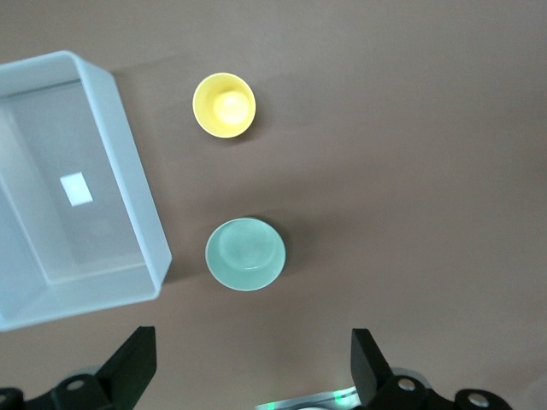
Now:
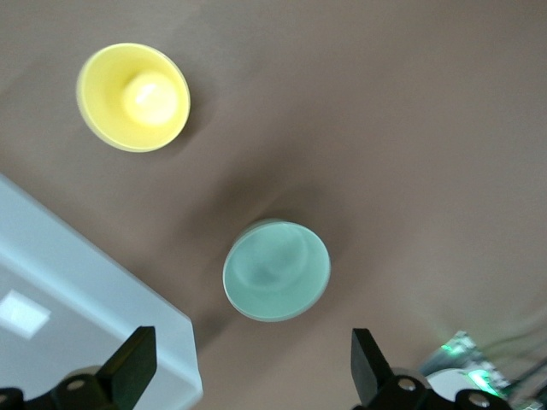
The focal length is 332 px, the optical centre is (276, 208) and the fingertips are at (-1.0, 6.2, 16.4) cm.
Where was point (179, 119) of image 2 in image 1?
[241, 127]
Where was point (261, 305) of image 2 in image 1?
[223, 270]
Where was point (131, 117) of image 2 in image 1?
[214, 111]
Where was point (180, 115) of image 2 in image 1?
[243, 125]
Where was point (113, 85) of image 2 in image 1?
[215, 89]
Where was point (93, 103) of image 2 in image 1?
[199, 94]
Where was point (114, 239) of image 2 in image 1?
[159, 176]
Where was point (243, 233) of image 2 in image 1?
[239, 217]
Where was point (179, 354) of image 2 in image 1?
[156, 269]
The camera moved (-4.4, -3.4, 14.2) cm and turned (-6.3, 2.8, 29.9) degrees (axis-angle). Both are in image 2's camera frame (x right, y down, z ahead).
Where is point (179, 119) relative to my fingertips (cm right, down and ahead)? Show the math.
Match in image 1: (241, 127)
Lens distortion: small
Without the rotation = (241, 127) rotated by (6.3, -2.8, -29.9) degrees = (177, 122)
Disparity in y = 122 − 119 = 3 px, too small to triangulate
Depth by eye ≈ 27.7 cm
Right of the camera = (x − centre x) × depth ÷ focal length = (179 − 276) × 27.7 ÷ 332 = -8.1 cm
Down from the camera = (y − centre y) × depth ÷ focal length = (119 − 208) × 27.7 ÷ 332 = -7.4 cm
From the fingertips = (right, down, depth) − fingertips = (-8.1, -7.4, 27.7) − (-1.0, 6.2, 16.4) = (-7.1, -13.6, 11.3) cm
Between the fingers? no
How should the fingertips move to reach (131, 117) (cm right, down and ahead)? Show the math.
Match in image 1: (214, 111)
Lens distortion: small
Without the rotation = (214, 111) rotated by (6.3, -2.8, -29.9) degrees = (144, 121)
Disparity in x = 144 − 131 = 13 px
Pixels from centre = 144 − 276 = -132 px
Depth = (focal length × move right − pixels from centre × move ahead) ÷ disparity = (332 × (-4.4) − (-132) × 14.2) ÷ 13 = (-1460.8 − (-1874.4)) ÷ 13 = 413.6 ÷ 13 = 31.8 cm
Right of the camera ≈ -14.0 cm
Down from the camera ≈ -8.8 cm
From the fingertips = (right, down, depth) − fingertips = (-14.0, -8.8, 31.8) − (-1.0, 6.2, 16.4) = (-13.0, -15.0, 15.4) cm
Between the fingers? no
